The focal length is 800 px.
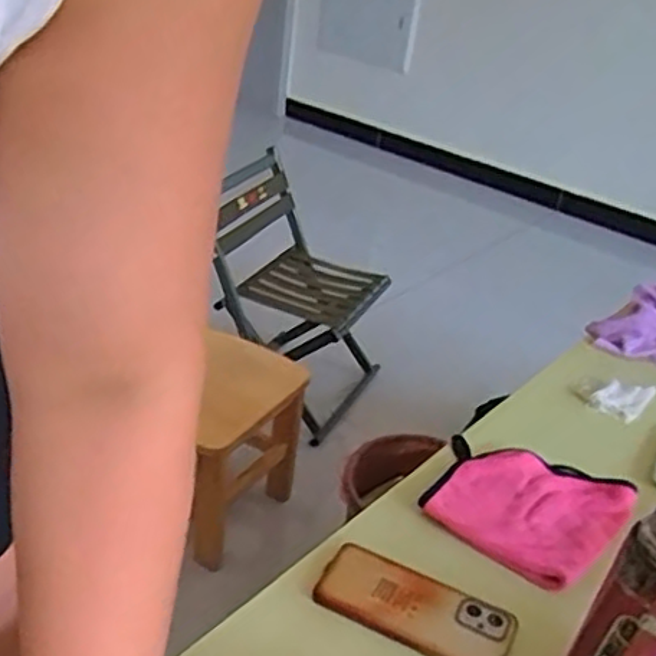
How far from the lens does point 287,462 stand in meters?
1.391

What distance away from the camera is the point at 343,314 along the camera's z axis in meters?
1.685

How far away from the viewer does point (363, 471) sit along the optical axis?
3.972ft

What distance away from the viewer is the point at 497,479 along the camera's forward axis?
0.818 meters

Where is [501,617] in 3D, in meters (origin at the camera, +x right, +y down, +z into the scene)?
(0.147, 0.246, 0.670)

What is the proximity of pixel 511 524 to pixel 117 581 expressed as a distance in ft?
1.709

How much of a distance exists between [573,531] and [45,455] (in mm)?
581

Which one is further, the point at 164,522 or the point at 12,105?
the point at 164,522

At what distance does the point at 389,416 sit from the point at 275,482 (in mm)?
444

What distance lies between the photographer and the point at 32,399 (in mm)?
348

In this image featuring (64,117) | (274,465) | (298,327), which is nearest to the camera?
(64,117)

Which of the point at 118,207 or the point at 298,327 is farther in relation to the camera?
the point at 298,327

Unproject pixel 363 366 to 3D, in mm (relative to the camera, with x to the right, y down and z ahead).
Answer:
(79, 89, 1829)

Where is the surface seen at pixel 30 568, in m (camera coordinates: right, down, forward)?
(-0.137, 0.111, 0.355)

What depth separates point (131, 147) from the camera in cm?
28.6

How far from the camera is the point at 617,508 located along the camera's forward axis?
0.801m

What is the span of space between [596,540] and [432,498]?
6.21 inches

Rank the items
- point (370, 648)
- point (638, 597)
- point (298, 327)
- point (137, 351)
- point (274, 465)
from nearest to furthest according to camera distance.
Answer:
point (137, 351) < point (638, 597) < point (370, 648) < point (274, 465) < point (298, 327)

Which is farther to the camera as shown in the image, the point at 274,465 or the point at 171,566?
the point at 274,465

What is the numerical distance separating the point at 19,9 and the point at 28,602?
9.88 inches

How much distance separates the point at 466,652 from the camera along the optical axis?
64.1cm

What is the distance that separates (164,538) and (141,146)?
0.578 feet

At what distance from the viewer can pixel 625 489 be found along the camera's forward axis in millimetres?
820
